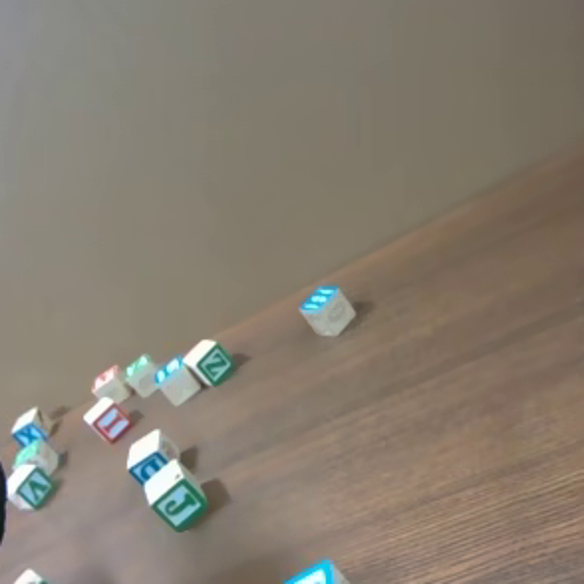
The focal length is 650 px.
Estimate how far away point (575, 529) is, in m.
0.279
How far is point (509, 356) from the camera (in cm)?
39.8
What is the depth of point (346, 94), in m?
0.581
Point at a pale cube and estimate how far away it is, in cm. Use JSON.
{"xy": [177, 384], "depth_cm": 60.1}
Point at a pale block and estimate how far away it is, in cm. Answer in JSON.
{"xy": [151, 451], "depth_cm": 49.4}
